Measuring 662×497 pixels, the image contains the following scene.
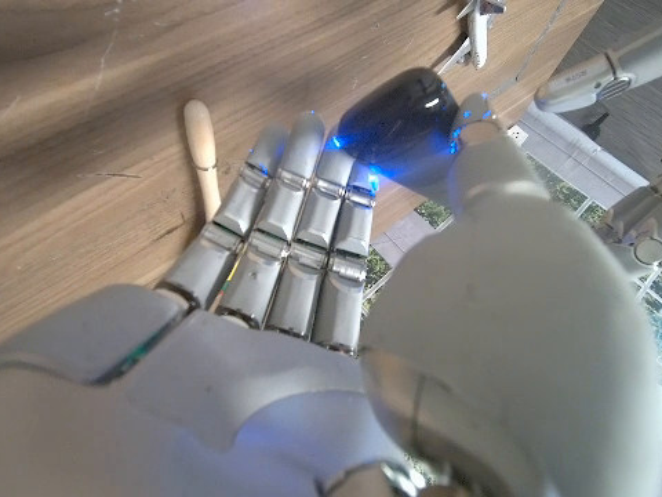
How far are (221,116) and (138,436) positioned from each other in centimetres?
22.7

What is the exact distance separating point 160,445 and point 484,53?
47.9 centimetres

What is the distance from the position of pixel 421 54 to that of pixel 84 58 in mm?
311

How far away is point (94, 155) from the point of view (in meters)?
0.195

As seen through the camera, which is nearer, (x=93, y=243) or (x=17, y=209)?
(x=17, y=209)

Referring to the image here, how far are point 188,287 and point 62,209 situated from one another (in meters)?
0.183

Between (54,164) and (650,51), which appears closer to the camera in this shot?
(650,51)

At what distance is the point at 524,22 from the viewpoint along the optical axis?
45.7cm

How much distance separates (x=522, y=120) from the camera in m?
0.913

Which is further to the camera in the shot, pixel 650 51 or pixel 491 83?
pixel 491 83

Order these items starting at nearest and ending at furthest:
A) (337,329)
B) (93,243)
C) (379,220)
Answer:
(337,329)
(93,243)
(379,220)

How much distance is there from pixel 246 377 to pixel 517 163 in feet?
0.285

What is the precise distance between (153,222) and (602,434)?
29.4 centimetres

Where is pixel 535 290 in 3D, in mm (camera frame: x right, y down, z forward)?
(37, 7, 55)

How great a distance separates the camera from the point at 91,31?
0.508ft

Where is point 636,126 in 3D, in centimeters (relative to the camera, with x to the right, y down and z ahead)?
(153.4, -56.5, 157.0)

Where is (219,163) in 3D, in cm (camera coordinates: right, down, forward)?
(-9.5, -6.7, 26.5)

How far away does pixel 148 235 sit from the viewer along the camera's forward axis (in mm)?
269

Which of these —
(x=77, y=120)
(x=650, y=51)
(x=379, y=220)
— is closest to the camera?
(x=650, y=51)

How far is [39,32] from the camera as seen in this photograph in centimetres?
14.3

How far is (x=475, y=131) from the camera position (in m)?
0.103

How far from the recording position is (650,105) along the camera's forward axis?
59.64 inches

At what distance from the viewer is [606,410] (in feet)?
0.152
